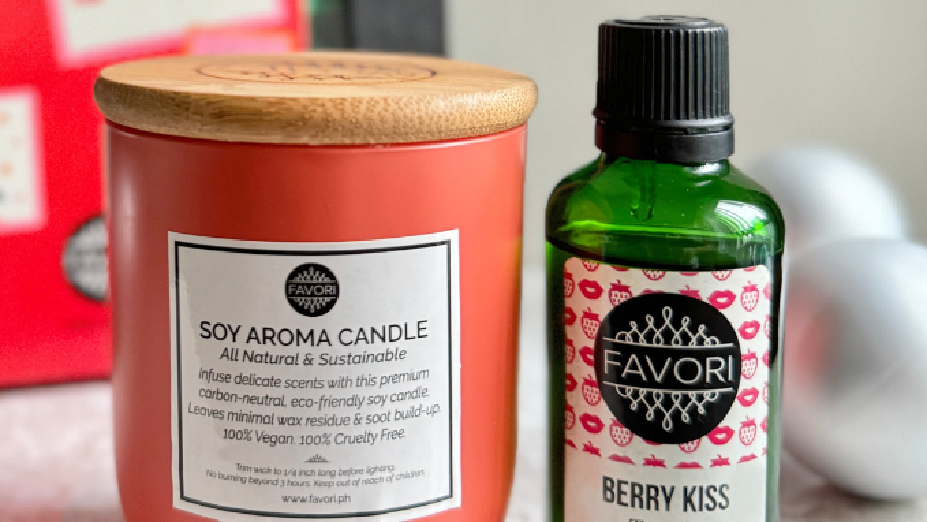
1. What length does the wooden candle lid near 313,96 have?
About 3 in.
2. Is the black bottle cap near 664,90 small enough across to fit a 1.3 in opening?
yes
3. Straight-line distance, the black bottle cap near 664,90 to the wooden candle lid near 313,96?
Roughly 2 in.
